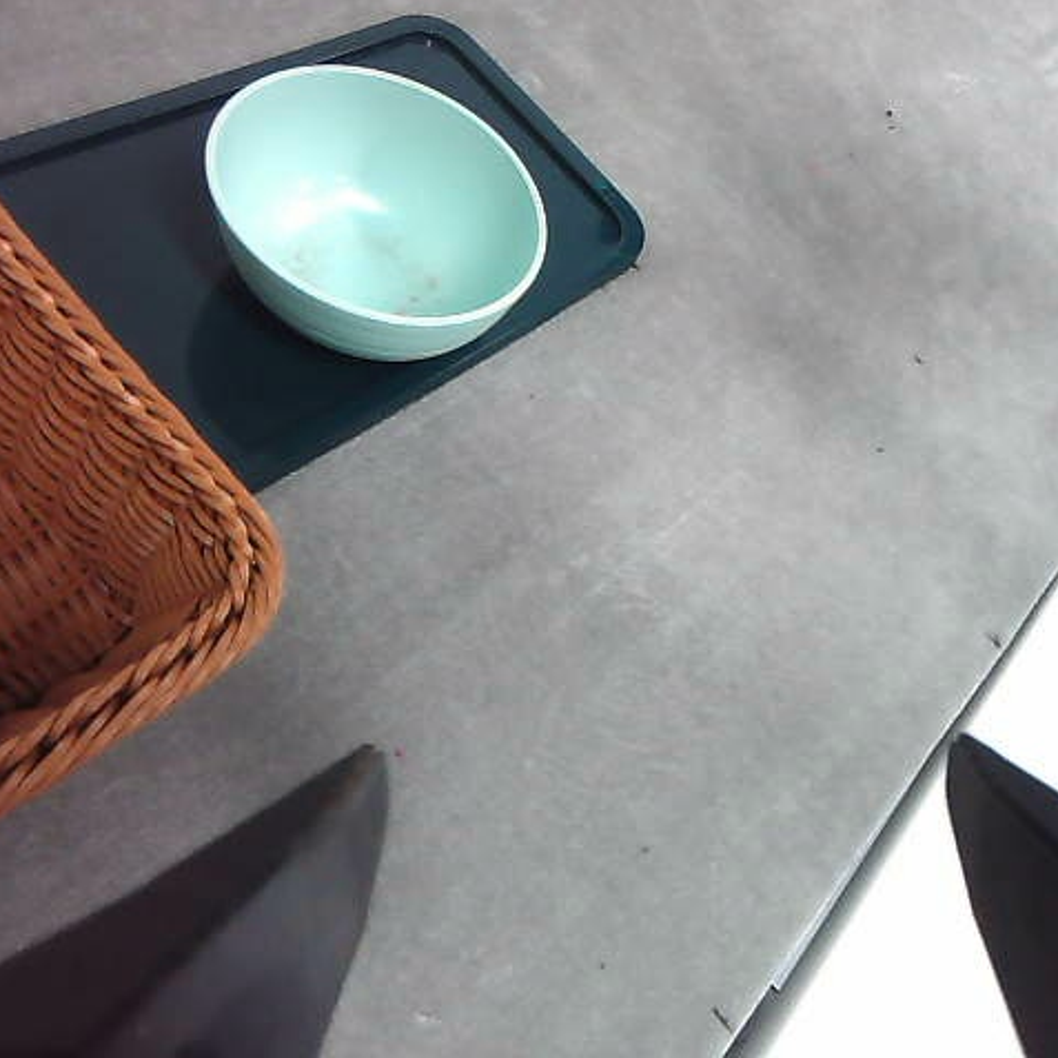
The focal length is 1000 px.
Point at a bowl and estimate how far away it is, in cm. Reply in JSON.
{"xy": [375, 209], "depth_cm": 42.4}
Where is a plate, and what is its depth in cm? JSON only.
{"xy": [98, 194], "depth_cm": 38.4}
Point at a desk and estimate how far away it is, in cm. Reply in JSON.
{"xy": [724, 504], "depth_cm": 44.4}
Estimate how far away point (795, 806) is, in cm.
39.1
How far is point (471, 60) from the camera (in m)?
0.499
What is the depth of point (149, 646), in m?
0.272
